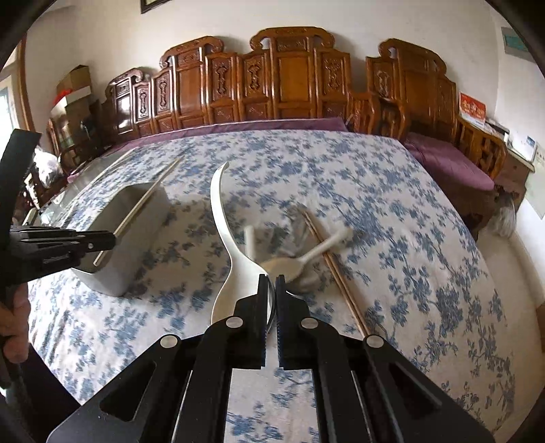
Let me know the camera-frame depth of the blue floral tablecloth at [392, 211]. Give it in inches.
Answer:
12.2
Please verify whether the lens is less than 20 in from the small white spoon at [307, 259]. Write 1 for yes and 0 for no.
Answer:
1
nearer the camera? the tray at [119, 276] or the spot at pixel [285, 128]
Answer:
tray at [119, 276]
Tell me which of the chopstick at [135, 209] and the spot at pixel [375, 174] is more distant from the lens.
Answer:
spot at pixel [375, 174]
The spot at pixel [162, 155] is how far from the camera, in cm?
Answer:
58.3
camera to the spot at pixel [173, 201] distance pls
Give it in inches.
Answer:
14.7
